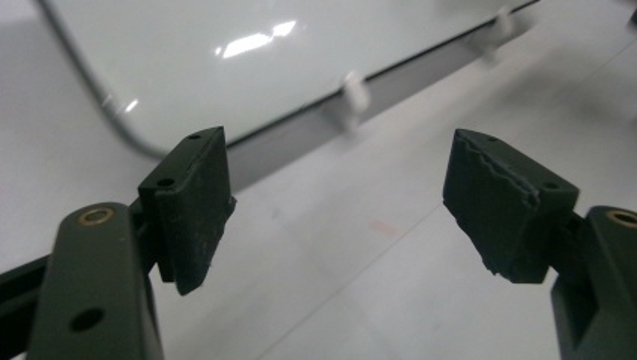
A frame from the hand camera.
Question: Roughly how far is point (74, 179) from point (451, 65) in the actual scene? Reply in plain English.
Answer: It's about 10.9 inches.

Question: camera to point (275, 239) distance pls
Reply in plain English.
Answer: Its depth is about 6.4 inches.

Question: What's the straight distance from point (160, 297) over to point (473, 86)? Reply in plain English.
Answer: Somewhere around 10.2 inches.

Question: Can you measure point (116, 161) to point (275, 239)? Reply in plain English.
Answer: Roughly 3.8 inches in a straight line.

